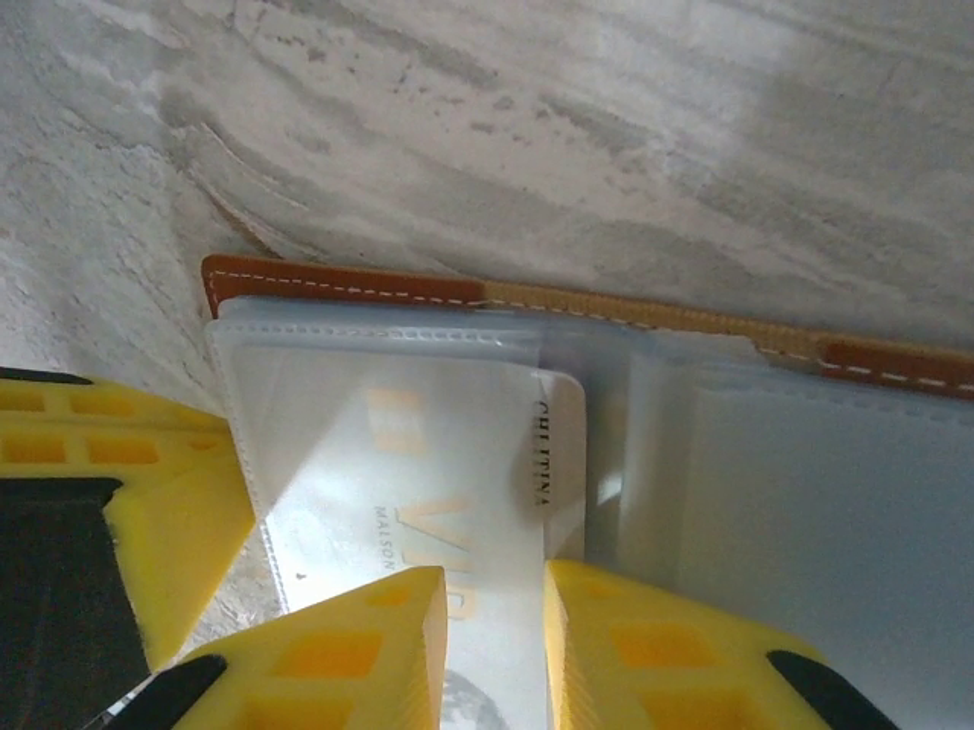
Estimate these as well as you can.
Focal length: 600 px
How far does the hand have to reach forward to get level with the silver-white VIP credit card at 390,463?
Looks like 19 millimetres.

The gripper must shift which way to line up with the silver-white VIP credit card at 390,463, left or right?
It's left for the silver-white VIP credit card at 390,463.

